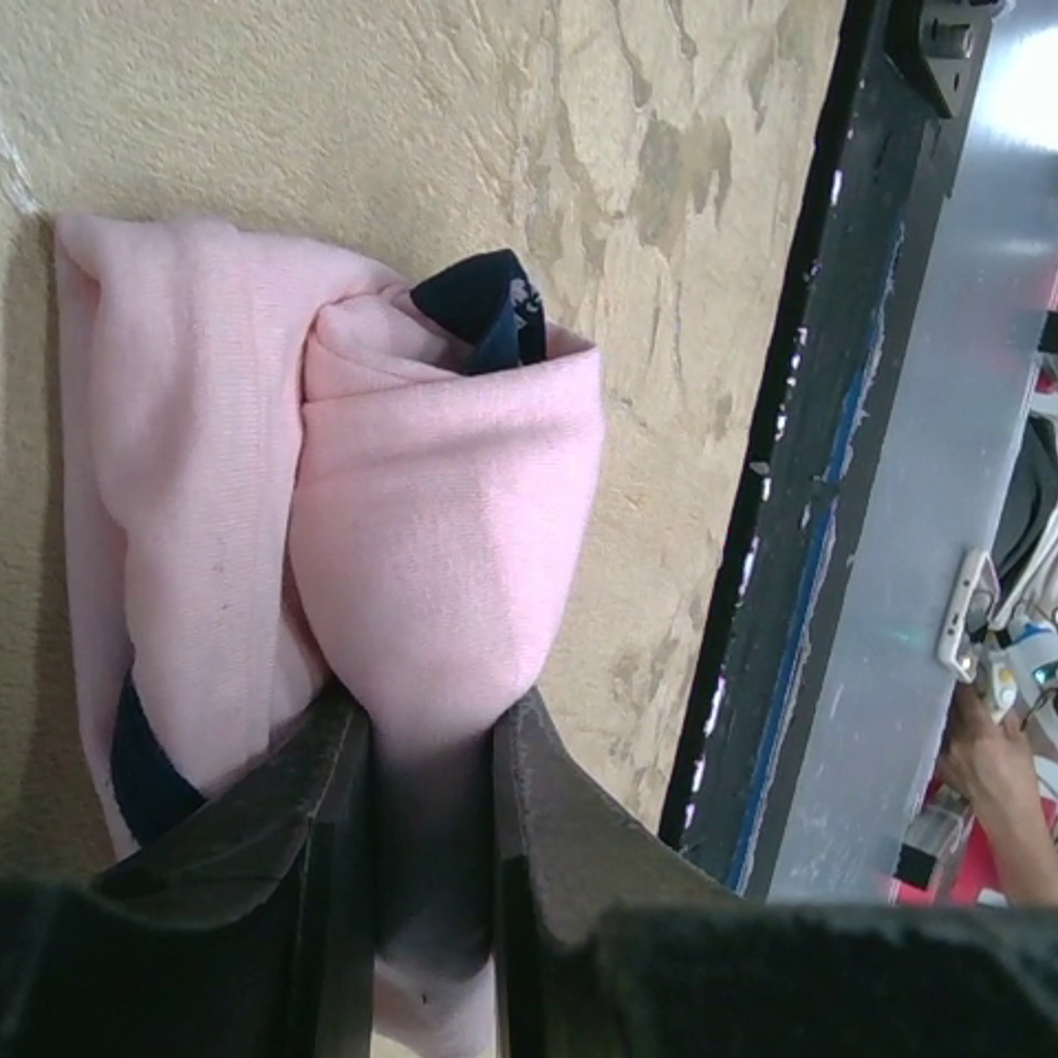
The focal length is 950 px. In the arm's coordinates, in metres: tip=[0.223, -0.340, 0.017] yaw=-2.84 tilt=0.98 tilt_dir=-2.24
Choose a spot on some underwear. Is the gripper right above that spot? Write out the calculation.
Underwear: at (402, 508)
Spot straight below the gripper: (383, 666)
Error right in the picture ≈ -0.020 m
Error up in the picture ≈ 0.038 m
Picture right, in the arm's axes = (cos(yaw), sin(yaw)) = (cos(-2.84), sin(-2.84)) = (-0.955, -0.297)
Picture up, in the arm's axes = (-sin(yaw), cos(yaw)) = (0.297, -0.955)
Move = error right × picture right + error up × picture up = -0.020 × (-0.955, -0.297) + 0.038 × (0.297, -0.955) = (0.030, -0.030) m
New position = tip + move = (0.223, -0.340) + (0.030, -0.030) = (0.253, -0.370) m
Length of the move = √(0.030² + (-0.030)²) = 0.042 m
Lined up (within 0.02 m)? 0.042 ≥ 0.02, so no
